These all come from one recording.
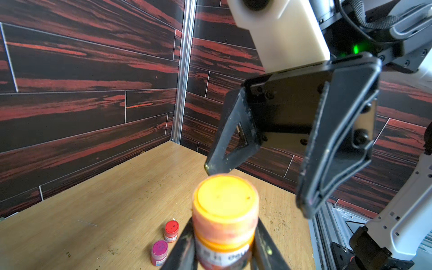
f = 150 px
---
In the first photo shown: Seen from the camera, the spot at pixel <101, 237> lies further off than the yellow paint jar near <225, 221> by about 280 mm.
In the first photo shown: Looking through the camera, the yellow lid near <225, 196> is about 70 mm away.
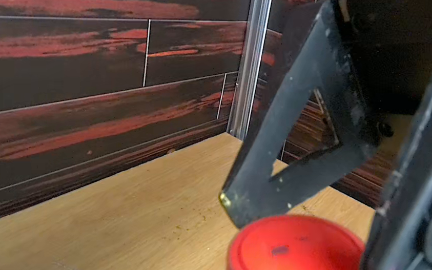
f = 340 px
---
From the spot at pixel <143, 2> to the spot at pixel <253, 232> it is 554 mm.
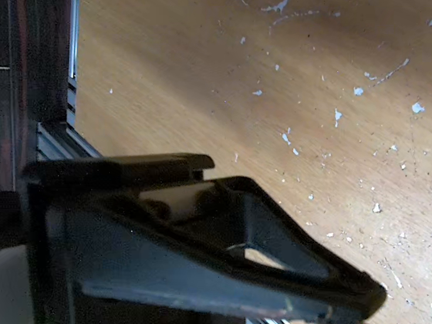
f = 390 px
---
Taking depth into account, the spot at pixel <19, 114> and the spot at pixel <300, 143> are 525 mm apart.
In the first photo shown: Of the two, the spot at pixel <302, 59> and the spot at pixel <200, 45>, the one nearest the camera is the spot at pixel <302, 59>.
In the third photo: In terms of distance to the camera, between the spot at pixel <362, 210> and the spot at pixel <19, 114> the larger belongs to the spot at pixel <19, 114>.
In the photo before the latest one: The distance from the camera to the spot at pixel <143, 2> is 578 mm.
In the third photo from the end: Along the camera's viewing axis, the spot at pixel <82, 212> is 379 mm out.
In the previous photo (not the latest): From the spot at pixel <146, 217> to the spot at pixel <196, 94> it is 283 mm.
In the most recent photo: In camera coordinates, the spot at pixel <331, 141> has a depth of 312 mm.
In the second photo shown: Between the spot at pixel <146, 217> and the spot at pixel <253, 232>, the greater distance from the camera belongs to the spot at pixel <146, 217>.
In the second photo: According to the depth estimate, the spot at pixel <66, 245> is 509 mm from the camera.
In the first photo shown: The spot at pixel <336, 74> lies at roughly 96 mm from the camera.
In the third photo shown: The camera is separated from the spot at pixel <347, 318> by 88 mm.
